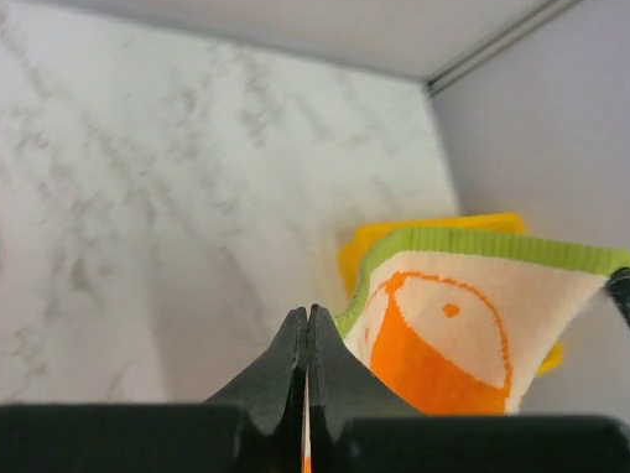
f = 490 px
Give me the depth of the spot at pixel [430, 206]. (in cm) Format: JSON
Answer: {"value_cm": 75.9}
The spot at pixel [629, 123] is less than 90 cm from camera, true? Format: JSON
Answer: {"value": true}
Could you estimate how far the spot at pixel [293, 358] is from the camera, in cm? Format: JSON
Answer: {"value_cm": 10.0}
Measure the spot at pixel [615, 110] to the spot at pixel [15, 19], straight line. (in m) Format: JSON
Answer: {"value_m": 0.739}
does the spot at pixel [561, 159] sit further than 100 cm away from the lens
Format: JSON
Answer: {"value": false}
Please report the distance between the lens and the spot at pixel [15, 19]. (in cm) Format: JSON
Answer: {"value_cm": 45.6}
